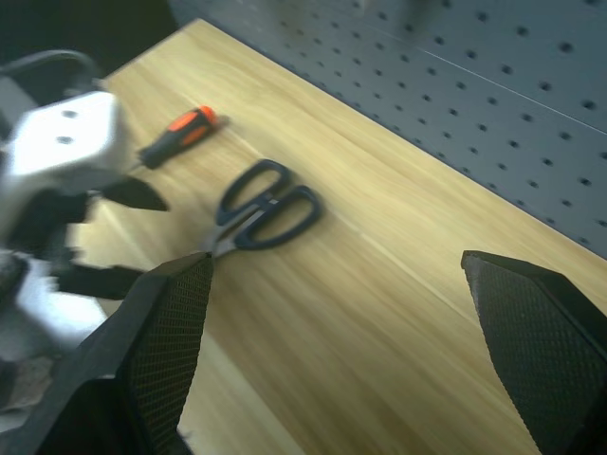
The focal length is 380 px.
Query: how far between the surface at (171, 193) and the surface at (144, 400)
Result: 12.3 inches.
Query: How much more depth does the surface at (401, 38) have than the surface at (465, 425)?
Result: 1.4 inches.
Query: Range to the surface at (561, 188)?
Result: 9.7 inches.
Query: checking depth order, the surface at (559, 373) or the surface at (171, 193) nearer the camera?
Result: The surface at (559, 373).
Query: How far is the surface at (465, 425) from the surface at (401, 38)?
Result: 10.3 inches.
Query: Can you tell me which is farther away, the surface at (546, 50) or the surface at (144, 400)?
Result: The surface at (546, 50).
